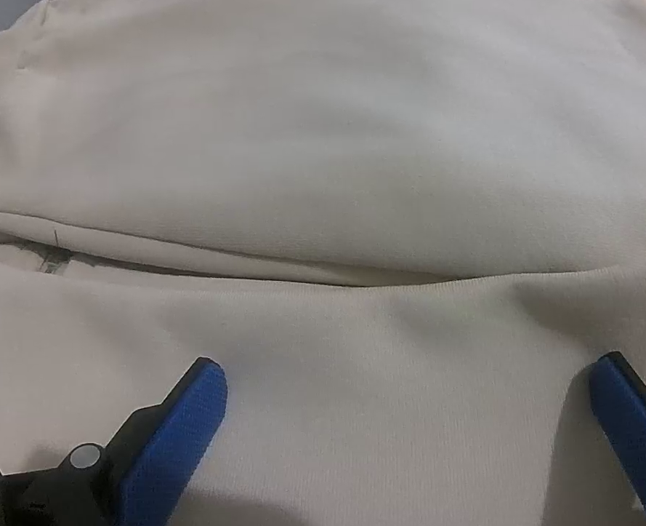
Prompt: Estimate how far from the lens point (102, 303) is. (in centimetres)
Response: The depth is 13.1 cm.

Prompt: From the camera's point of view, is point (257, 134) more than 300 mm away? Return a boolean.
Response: false

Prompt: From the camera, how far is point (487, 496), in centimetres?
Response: 9.0 cm, roughly.

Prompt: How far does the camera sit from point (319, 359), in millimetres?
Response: The depth is 114 mm.

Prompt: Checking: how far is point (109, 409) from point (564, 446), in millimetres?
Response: Straight line: 125 mm.

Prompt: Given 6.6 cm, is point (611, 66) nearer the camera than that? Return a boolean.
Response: false

